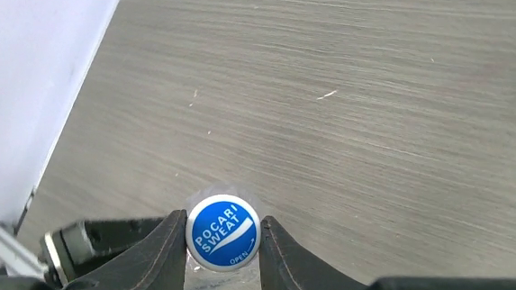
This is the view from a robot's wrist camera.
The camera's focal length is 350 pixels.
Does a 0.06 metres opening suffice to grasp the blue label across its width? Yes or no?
Yes.
